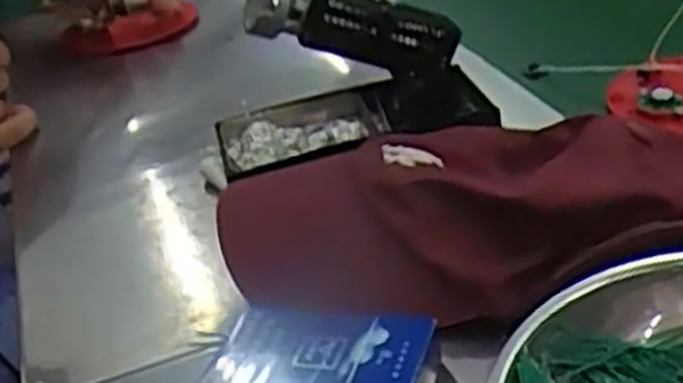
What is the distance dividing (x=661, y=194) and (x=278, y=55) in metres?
0.45

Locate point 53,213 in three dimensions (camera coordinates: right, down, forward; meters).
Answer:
(-0.242, 0.018, 0.804)

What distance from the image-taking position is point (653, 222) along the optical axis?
0.40 meters

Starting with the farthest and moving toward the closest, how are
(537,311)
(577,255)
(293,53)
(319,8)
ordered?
(293,53) > (319,8) > (577,255) > (537,311)

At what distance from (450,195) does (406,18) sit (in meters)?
0.17

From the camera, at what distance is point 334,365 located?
1.269 ft

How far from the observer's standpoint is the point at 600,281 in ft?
1.29

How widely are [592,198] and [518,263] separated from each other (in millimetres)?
45

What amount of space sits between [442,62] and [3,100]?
360 mm

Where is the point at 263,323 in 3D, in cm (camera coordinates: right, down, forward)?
(-3.4, 5.8, 42.0)

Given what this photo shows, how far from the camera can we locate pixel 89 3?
2.665 ft

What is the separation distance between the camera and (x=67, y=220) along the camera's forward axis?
0.79 m

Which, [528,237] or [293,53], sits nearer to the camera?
[528,237]

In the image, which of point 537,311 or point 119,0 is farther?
point 119,0

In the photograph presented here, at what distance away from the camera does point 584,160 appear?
425 millimetres

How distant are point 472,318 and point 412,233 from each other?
0.163 ft

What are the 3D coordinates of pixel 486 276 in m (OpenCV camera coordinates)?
(0.067, 0.039, 0.436)

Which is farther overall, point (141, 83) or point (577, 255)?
point (141, 83)

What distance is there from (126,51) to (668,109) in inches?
19.29

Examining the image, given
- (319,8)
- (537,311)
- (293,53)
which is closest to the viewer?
(537,311)

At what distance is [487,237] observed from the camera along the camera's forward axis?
1.430ft

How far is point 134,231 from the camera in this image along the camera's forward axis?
2.526 ft

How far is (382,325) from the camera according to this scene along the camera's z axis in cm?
39.8
